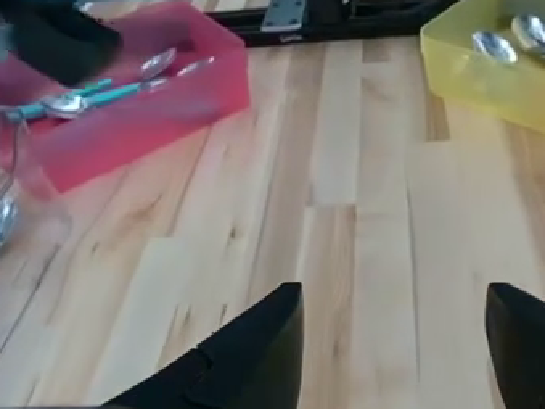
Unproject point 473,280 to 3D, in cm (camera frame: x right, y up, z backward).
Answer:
(14.5, -5.5, -35.9)

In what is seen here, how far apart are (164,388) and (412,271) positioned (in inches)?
13.12

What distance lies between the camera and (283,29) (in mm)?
653

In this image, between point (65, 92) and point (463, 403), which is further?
point (65, 92)

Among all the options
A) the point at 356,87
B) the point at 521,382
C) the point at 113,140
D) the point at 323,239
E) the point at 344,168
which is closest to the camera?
the point at 521,382

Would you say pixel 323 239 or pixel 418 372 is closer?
pixel 418 372

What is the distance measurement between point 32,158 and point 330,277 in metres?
0.287

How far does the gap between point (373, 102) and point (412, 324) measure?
0.273 m

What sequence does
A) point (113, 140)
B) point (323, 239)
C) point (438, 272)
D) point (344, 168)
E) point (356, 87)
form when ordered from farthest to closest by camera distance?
point (356, 87) > point (113, 140) > point (344, 168) > point (323, 239) > point (438, 272)

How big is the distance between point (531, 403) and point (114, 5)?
0.879m

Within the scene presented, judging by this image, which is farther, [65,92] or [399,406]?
[65,92]

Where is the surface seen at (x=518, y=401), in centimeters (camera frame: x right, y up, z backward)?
(4.3, -3.4, -8.4)

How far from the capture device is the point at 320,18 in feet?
2.123

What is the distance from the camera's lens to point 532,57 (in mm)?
535

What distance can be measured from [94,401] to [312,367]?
14.5cm

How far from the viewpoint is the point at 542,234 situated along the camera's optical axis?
1.231 feet

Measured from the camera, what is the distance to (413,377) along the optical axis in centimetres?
31.7

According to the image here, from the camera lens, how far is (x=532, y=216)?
389 mm

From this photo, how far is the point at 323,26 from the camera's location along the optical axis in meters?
0.644

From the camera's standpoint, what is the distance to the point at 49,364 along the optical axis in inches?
15.12

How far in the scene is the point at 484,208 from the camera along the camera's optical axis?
40.5cm

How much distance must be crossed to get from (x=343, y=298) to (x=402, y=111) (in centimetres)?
23.5

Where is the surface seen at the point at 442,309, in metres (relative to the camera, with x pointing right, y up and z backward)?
(0.118, -0.073, -0.347)
